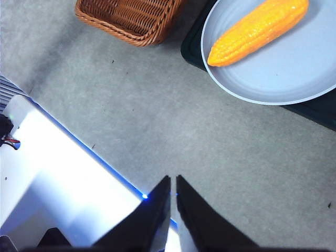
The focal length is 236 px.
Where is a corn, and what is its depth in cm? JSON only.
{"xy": [257, 31], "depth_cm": 29.1}
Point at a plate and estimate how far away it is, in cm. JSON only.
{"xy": [294, 73], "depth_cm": 30.3}
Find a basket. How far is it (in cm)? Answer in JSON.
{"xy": [128, 18], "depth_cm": 43.9}
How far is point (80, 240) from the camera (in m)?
0.378
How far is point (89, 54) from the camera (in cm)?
47.1
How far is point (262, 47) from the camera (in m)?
0.326
